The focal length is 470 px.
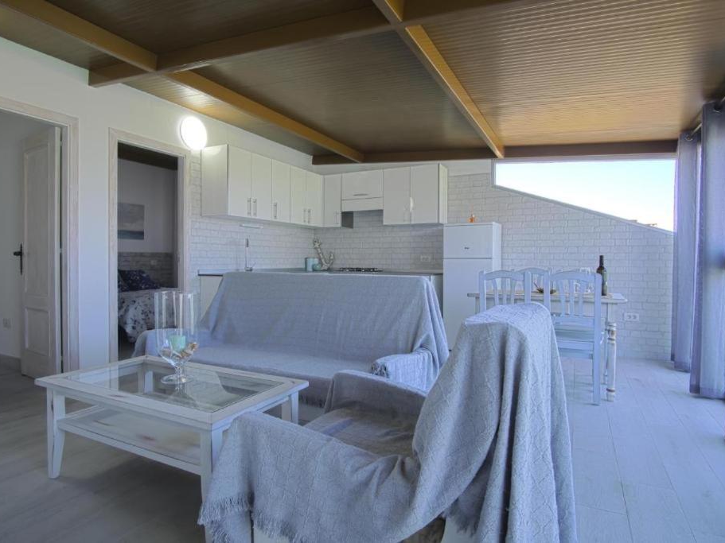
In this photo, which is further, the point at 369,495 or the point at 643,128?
the point at 643,128

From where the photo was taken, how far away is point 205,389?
6.92ft

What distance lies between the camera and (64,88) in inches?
146

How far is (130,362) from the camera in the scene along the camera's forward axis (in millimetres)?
2593

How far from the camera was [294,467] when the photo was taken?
51.5 inches

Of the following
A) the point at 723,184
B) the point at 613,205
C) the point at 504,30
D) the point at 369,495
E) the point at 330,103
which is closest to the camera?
the point at 369,495

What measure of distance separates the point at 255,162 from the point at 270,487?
4.55 meters

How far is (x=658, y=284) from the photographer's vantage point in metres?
5.31

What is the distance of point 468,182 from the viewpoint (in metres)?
6.20

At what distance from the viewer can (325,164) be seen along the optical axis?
6.88 m

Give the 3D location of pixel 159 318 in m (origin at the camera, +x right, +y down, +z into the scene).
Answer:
(-1.01, 0.23, 2.31)

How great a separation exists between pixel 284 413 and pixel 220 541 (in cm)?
79

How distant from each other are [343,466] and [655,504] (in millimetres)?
1704

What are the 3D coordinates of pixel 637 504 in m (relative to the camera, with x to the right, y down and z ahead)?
(1.22, 1.04, 2.15)

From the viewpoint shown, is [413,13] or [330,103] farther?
[330,103]

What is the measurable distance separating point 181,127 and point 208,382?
11.2 ft

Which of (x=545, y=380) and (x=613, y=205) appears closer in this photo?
(x=545, y=380)

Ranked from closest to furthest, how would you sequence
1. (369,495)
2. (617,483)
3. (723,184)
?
1. (369,495)
2. (617,483)
3. (723,184)

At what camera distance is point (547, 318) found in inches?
60.6

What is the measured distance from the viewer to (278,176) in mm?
5823

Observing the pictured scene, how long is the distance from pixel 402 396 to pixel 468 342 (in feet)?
2.48

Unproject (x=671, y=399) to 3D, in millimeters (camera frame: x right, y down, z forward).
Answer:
(2404, 1000, 3780)

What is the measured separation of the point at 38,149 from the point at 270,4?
256cm
